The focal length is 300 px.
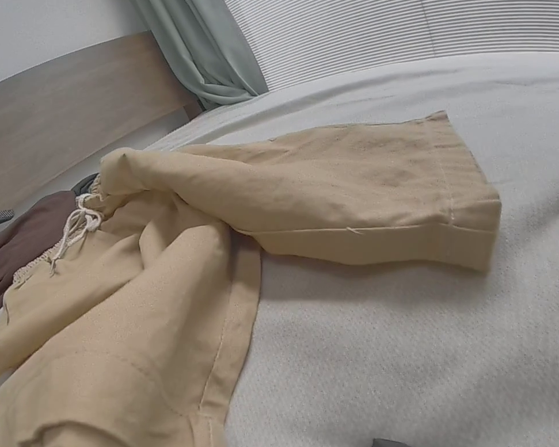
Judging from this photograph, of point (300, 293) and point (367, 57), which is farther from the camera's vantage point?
point (367, 57)

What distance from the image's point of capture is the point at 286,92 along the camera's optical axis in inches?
40.40

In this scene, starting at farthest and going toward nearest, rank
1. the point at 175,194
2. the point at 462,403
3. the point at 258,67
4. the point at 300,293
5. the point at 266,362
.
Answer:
the point at 258,67 → the point at 175,194 → the point at 300,293 → the point at 266,362 → the point at 462,403

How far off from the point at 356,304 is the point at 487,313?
0.048 m

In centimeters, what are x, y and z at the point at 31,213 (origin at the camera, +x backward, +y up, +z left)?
(-45.0, 4.5, 45.5)

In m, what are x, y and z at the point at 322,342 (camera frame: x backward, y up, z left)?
(-0.101, -0.041, -0.016)

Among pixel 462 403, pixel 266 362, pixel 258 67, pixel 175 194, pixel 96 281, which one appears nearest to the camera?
pixel 462 403

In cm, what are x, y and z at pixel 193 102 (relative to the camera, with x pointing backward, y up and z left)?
(-136.9, 58.3, 38.7)

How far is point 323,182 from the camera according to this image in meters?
0.140

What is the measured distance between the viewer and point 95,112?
984mm

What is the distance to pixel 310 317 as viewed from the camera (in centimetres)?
11.3

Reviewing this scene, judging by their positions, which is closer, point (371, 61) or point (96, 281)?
point (96, 281)

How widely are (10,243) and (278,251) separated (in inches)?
20.93

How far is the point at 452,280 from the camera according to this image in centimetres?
10.6

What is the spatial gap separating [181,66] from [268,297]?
136.8cm

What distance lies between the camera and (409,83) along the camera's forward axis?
1.590 feet

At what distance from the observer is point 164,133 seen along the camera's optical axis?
1278 millimetres

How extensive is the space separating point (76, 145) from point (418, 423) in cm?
117.8

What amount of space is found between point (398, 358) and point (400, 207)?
0.061 m

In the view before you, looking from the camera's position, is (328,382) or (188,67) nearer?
(328,382)

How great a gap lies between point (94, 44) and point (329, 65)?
930 millimetres

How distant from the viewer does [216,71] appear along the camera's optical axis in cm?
125.0

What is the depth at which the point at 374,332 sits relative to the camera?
0.320 ft
